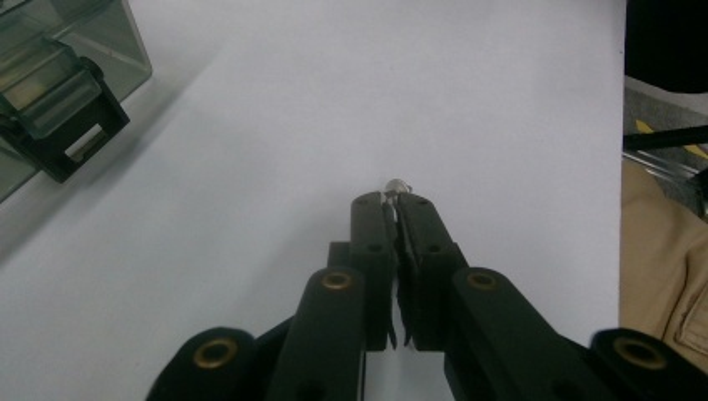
Q1. How far from the camera would you say the box latch at (62,134) is in centimetres? Answer in JSON.
A1. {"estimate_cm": 9.6}

Q2. camera to the surface at (324,74) distance pls
(in centimetres) Answer in JSON.
A2. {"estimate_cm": 14.7}

Q3. What's the camera depth reading for the surface at (683,67) in centimetres? Answer in JSON.
A3. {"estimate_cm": 117.8}

